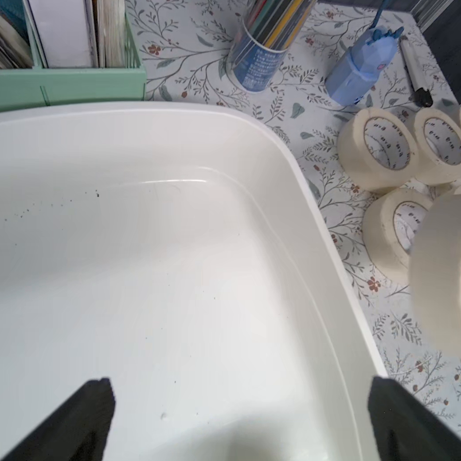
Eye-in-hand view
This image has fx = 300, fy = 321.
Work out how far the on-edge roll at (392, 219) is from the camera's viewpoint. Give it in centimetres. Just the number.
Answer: 37.9
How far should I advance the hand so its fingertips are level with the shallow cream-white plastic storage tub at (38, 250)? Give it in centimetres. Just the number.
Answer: 16.7
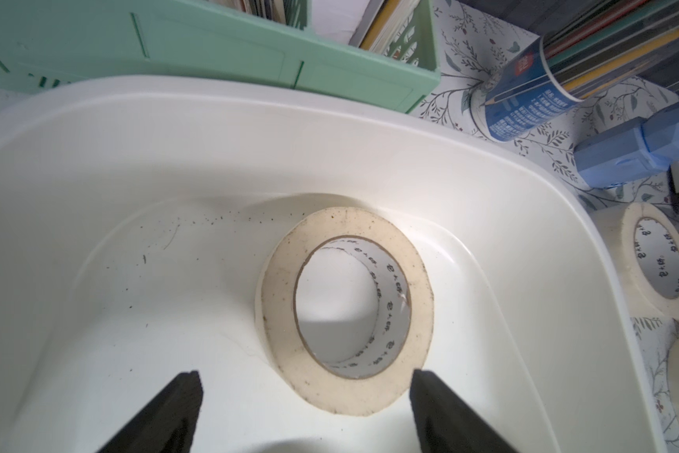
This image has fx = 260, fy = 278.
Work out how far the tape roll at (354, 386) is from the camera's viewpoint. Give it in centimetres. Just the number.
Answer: 15.3
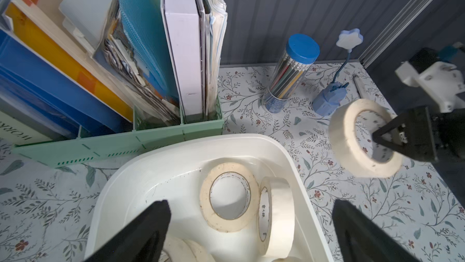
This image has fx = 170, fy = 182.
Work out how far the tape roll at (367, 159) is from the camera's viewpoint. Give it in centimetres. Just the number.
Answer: 25.9
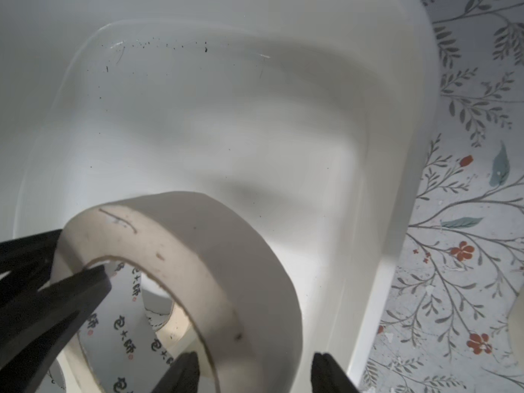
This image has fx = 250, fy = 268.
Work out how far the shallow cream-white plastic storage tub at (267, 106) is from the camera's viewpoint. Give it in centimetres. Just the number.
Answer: 22.9
